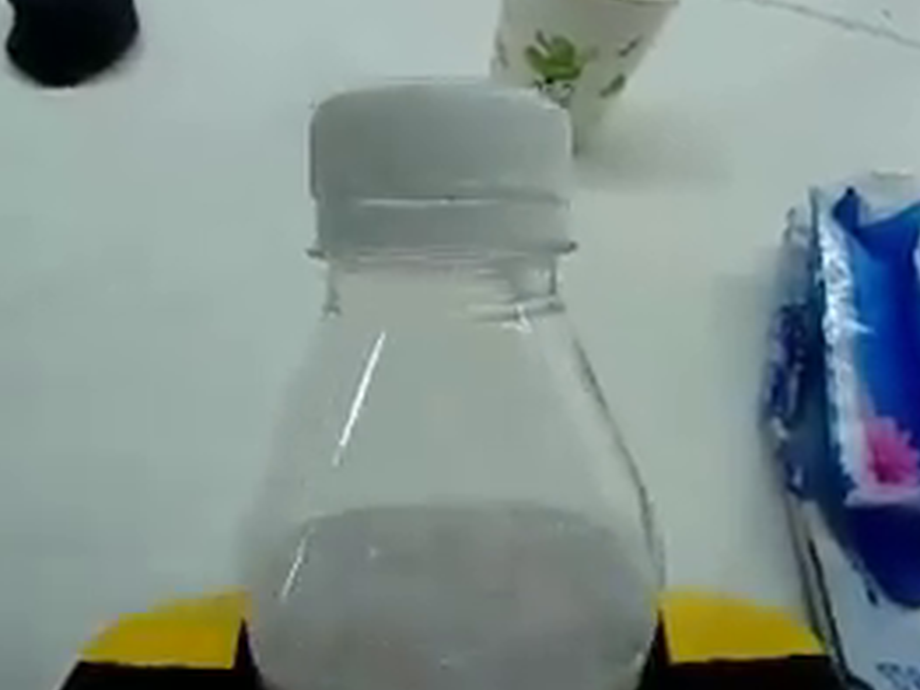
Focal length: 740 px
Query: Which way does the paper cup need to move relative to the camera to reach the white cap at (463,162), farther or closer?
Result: Closer
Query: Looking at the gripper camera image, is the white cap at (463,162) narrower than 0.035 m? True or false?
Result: True
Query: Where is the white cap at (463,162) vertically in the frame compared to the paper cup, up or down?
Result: Down
